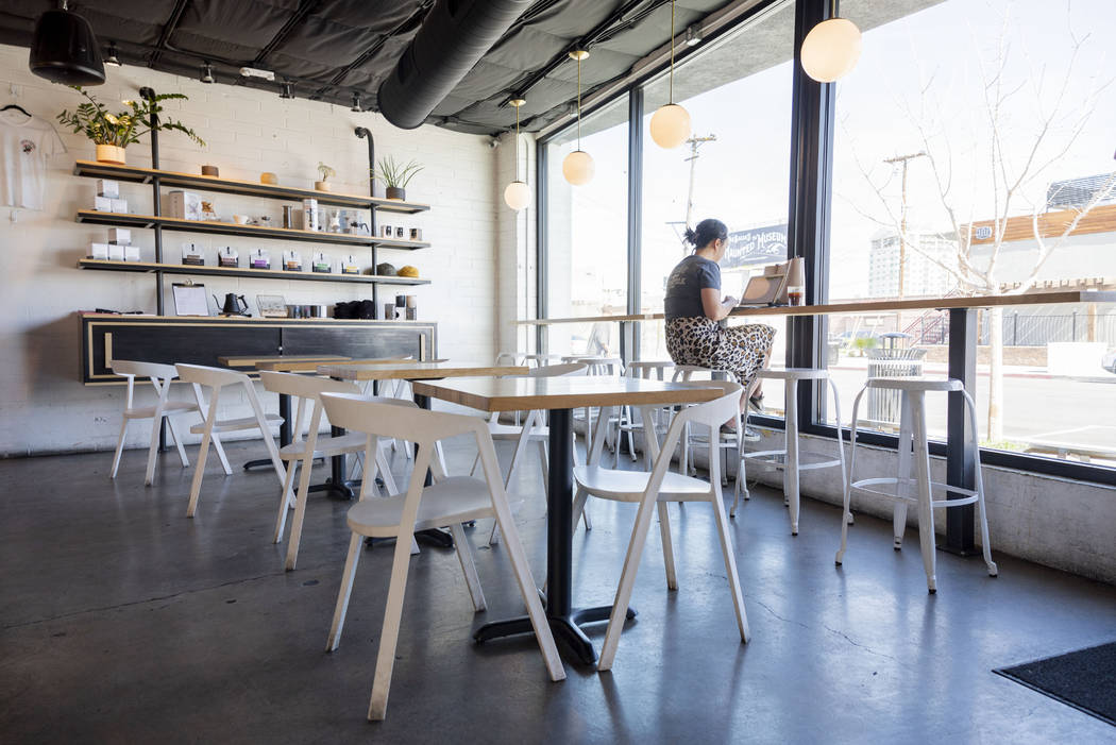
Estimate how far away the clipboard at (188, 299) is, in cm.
556.2
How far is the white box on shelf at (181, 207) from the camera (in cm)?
546.1
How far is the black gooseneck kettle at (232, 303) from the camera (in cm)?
562.5
